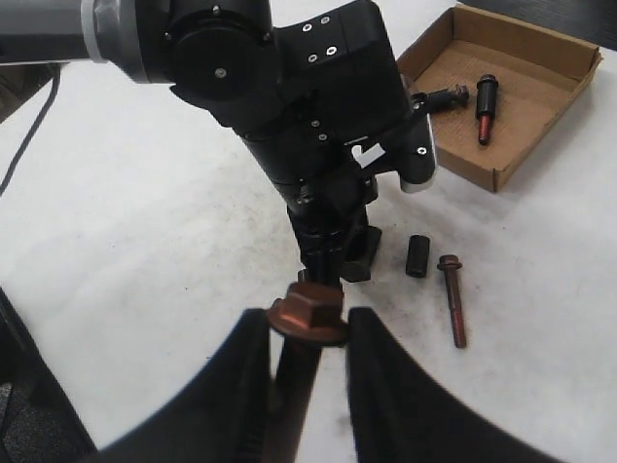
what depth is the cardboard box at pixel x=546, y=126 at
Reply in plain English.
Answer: 41.1 cm from the camera.
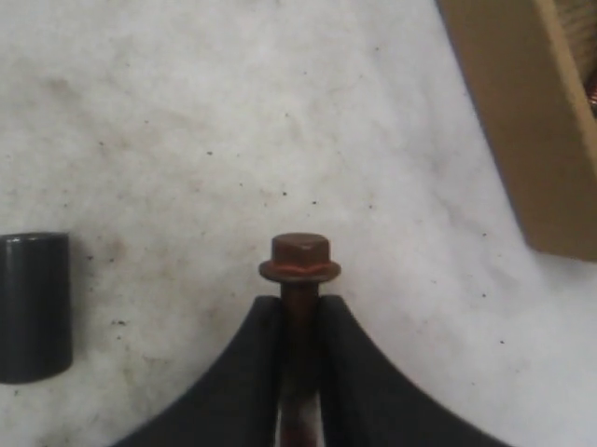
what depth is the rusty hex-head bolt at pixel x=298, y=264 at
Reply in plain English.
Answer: 10.7 cm from the camera.
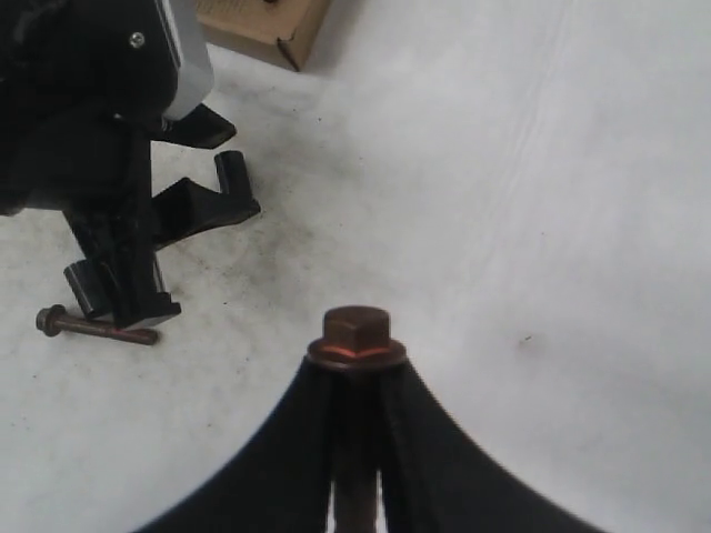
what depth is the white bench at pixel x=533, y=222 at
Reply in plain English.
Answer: 31.2 cm from the camera.
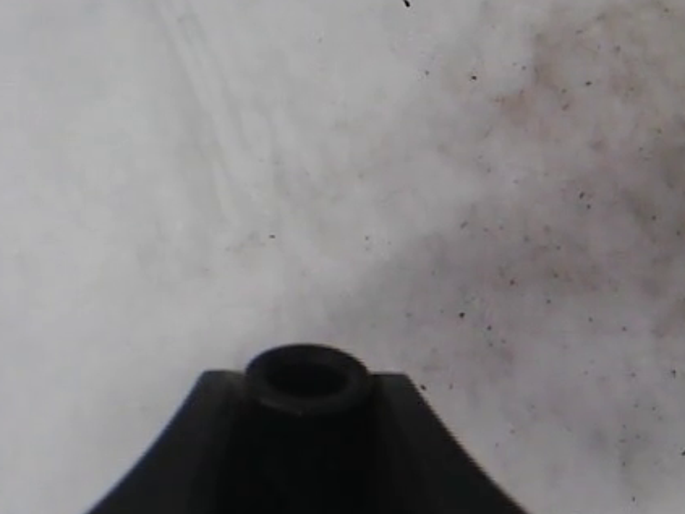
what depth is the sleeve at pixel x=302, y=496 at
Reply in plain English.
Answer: 10.9 cm from the camera.
